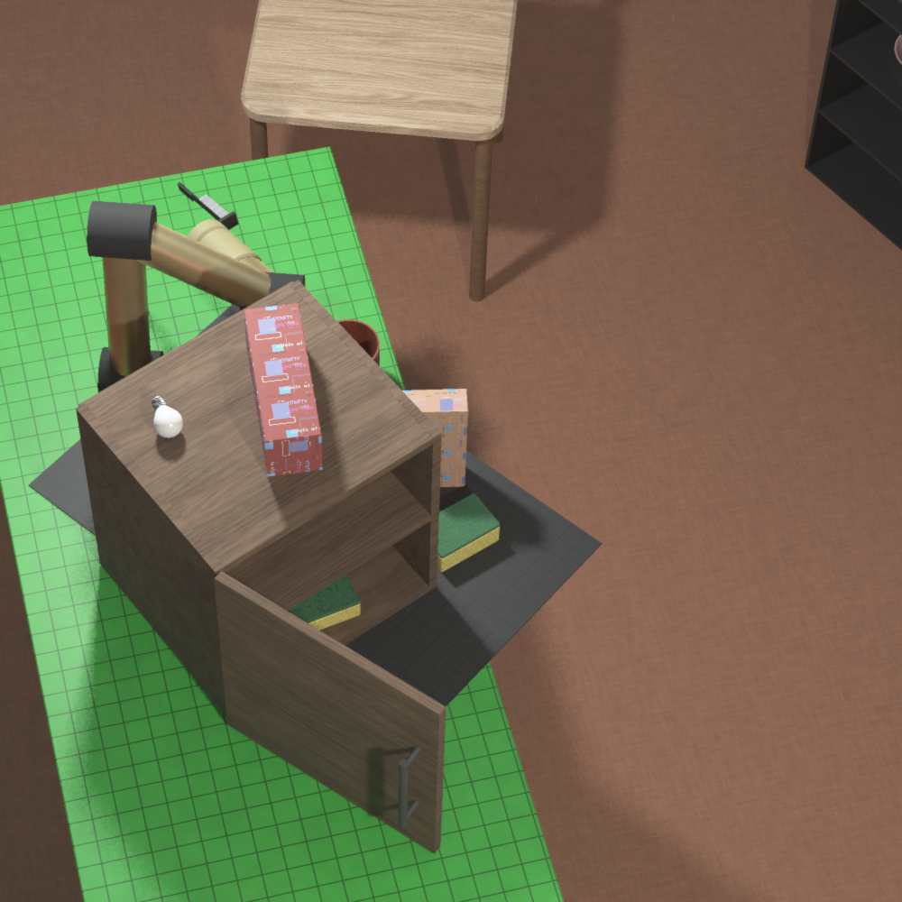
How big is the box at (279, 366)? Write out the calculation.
True size ≈ 21.8 cm
Endpoints: (270, 307), (296, 472)
Apparent size = √((296 - 270)² + (472 - 307)²) = 167 px
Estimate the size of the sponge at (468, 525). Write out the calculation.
True size ≈ 8.6 cm
Endpoints: (438, 543), (491, 513)
Apparent size = √((491 - 438)² + (543 - 513)²) = 61 px
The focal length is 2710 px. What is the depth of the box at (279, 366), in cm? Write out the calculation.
Distance = focal length × true size / apparent size = 2710 × 21.8 / 167 = 353.8 cm
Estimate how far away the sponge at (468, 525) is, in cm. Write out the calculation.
Distance = focal length × true size / apparent size = 2710 × 8.6 / 61 = 382.1 cm
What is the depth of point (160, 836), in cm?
346.6
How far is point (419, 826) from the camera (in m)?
3.420
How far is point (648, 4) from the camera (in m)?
5.286
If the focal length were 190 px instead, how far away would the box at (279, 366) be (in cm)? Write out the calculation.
Distance = focal length × true size / apparent size = 190 × 21.8 / 167 = 24.8 cm
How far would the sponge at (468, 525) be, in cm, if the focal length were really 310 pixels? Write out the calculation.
Distance = focal length × true size / apparent size = 310 × 8.6 / 61 = 43.7 cm
